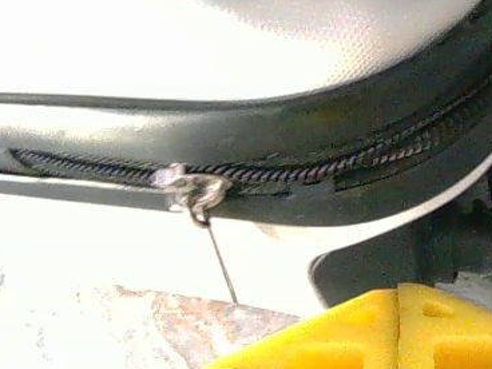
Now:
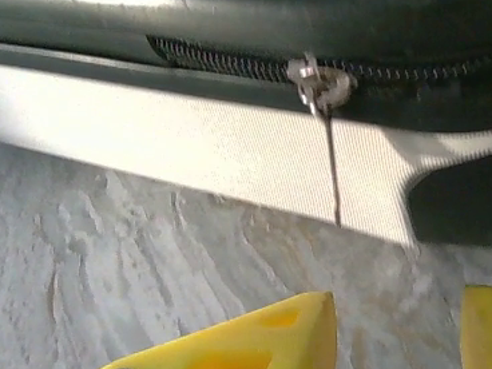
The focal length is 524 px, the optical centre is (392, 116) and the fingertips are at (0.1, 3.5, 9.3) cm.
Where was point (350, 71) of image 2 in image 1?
[220, 175]
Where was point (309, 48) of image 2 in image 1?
[174, 157]
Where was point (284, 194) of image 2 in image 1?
[187, 282]
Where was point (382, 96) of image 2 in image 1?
[257, 194]
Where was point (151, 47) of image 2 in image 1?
[14, 158]
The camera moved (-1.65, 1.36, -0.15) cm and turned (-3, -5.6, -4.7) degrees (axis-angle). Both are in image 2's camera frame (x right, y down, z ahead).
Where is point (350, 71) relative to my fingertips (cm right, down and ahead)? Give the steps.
Same point in image 1: (220, 175)
Lens distortion: small
Without the rotation = (220, 175) rotated by (3, 5.6, 4.7) degrees = (273, 134)
Shift in x = 273 - 350 = -77 px
Pixels from centre = 273 - 392 = -119 px
Depth = (focal length * move right - pixels from centre * move ahead) / shift = (524 * (-1.65) - (-119) * (-0.15)) / (-77) = (-864.6 - 17.85) / (-77) = -882.45 / (-77) = 11.5 cm
Right of the camera = (x - centre x) * depth / focal length = (350 - 392) * 11.5 / 524 = -0.9 cm
Down from the camera = (y - centre y) * depth / focal length = (71 - 116) * 11.5 / 524 = -1.0 cm
Offset = (right, down, depth) - fingertips = (-0.9, -1.0, 11.5) - (0.1, 3.5, 9.3) = (-1.0, -4.5, 2.2) cm
Between the fingers? no
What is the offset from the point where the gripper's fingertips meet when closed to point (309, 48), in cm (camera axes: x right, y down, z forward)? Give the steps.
Same point in image 1: (174, 157)
Lens distortion: small
Without the rotation = (174, 157) rotated by (3, 5.6, 4.7) degrees = (231, 113)
Shift in x = 231 - 309 = -78 px
Pixels from centre = 231 - 392 = -161 px
Depth = (focal length * move right - pixels from centre * move ahead) / shift = (524 * (-1.65) - (-161) * (-0.15)) / (-78) = (-864.6 - 24.15) / (-78) = -888.75 / (-78) = 11.4 cm
Right of the camera = (x - centre x) * depth / focal length = (309 - 392) * 11.4 / 524 = -1.8 cm
Down from the camera = (y - centre y) * depth / focal length = (48 - 116) * 11.4 / 524 = -1.5 cm
Offset = (right, down, depth) - fingertips = (-1.8, -1.5, 11.4) - (0.1, 3.5, 9.3) = (-1.9, -5.0, 2.1) cm
Between the fingers? no
